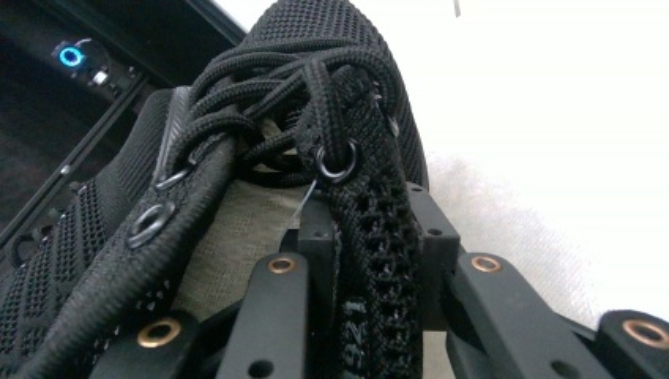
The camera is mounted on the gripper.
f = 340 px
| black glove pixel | Not in this picture. |
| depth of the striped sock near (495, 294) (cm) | No striped sock in view. |
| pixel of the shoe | (347, 158) |
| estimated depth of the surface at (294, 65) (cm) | 9.6 |
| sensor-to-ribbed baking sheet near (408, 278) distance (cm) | Can't see any ribbed baking sheet. |
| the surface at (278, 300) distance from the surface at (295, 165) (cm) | 4.6 |
